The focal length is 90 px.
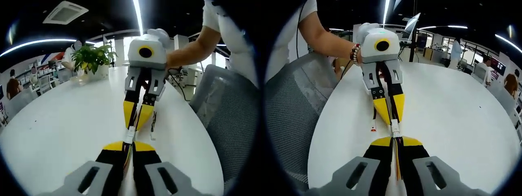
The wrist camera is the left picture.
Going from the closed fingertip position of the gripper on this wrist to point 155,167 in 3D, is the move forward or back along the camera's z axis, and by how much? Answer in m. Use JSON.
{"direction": "back", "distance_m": 0.075}

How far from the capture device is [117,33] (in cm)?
417.3

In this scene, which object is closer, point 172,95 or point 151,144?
point 151,144

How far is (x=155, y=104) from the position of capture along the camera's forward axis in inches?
10.95

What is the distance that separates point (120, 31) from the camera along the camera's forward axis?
404.4 centimetres

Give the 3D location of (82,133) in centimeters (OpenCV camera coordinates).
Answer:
(-11.2, 7.5, 17.3)

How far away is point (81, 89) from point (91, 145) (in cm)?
43.5

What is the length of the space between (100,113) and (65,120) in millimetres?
124

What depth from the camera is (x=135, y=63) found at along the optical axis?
165 mm

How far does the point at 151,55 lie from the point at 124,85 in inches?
13.46

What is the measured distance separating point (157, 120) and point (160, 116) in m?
0.014

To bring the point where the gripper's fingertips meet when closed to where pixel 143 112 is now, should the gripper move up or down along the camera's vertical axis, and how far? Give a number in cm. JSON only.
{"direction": "up", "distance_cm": 3.2}

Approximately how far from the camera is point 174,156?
11.1cm

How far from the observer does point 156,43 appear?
0.377ft

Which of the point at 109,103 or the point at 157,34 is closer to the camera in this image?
the point at 157,34

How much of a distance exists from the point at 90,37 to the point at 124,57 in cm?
283.2

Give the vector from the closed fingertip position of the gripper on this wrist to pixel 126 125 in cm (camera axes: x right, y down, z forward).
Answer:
(-0.2, -0.9, 2.4)

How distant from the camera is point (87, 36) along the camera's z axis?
385.4cm

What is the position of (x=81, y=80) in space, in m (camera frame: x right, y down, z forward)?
(-0.380, -0.170, 0.588)

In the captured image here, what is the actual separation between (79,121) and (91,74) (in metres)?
0.505

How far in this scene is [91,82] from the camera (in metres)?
0.643

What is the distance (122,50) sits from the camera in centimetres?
488.6

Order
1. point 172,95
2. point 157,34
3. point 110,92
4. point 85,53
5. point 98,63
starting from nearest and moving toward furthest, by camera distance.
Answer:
1. point 157,34
2. point 172,95
3. point 110,92
4. point 85,53
5. point 98,63

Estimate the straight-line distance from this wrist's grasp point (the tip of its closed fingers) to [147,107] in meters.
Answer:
0.057

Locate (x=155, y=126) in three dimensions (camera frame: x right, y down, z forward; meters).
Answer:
(0.060, 0.056, 0.188)

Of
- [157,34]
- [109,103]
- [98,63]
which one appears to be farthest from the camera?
[98,63]
